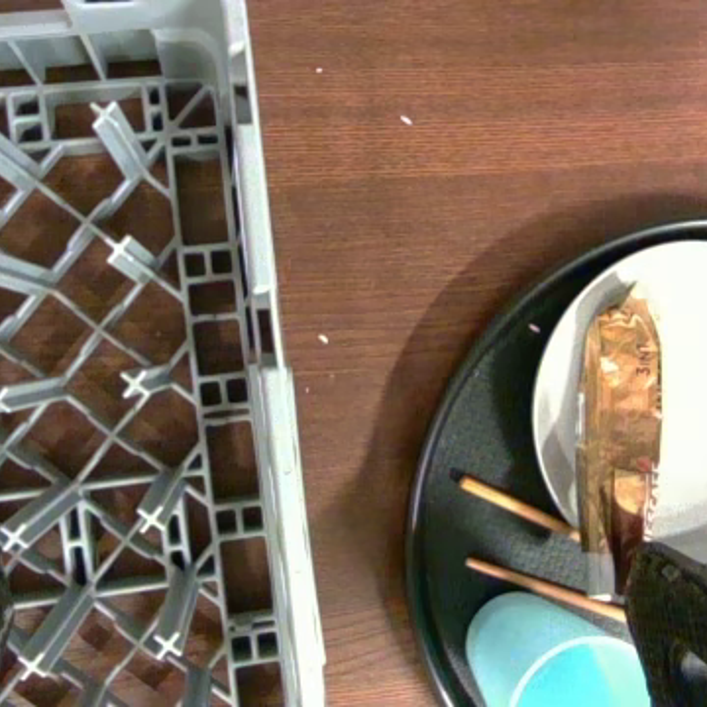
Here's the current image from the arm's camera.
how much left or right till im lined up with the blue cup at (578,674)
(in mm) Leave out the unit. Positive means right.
124

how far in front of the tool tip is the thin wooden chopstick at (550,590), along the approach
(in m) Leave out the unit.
0.193

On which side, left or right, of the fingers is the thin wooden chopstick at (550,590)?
right

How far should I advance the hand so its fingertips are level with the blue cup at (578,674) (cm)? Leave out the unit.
13.8

